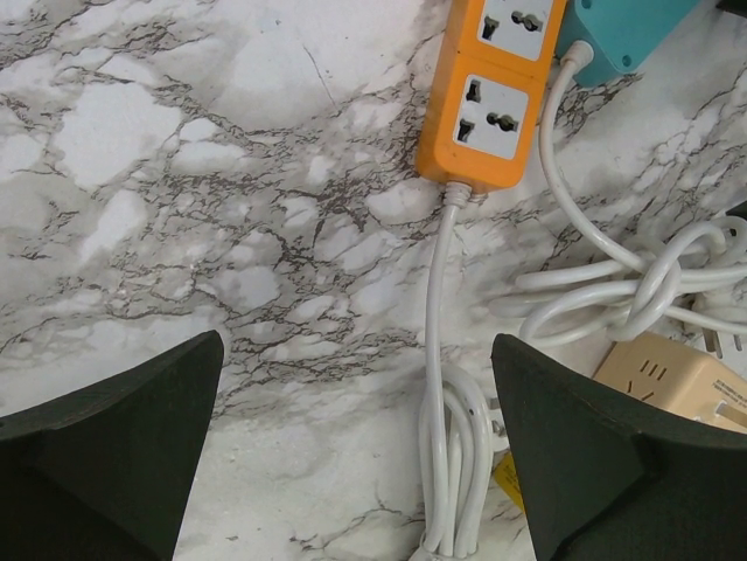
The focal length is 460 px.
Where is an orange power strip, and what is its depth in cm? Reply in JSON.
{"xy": [498, 41], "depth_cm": 21.9}
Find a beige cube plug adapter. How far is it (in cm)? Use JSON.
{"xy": [662, 373], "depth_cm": 25.6}
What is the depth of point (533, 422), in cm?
11.1
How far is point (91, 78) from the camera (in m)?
0.210
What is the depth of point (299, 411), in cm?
25.1
